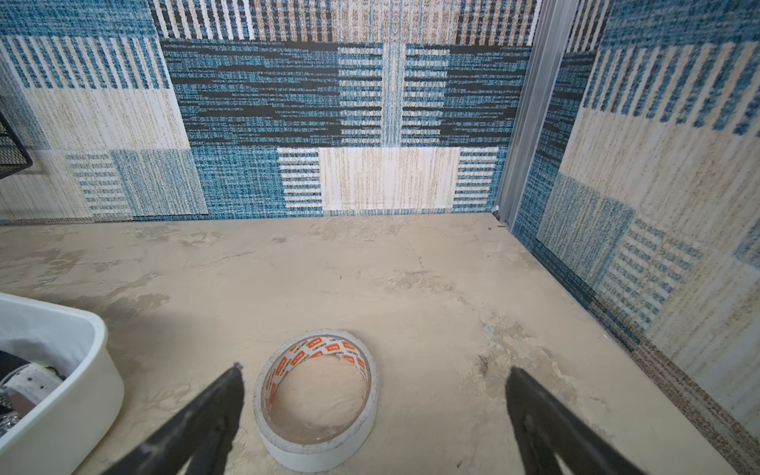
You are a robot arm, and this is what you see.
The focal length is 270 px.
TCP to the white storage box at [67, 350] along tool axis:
9.0 centimeters
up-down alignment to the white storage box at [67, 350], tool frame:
8.7 centimeters down
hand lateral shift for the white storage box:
25.2 centimeters to the left
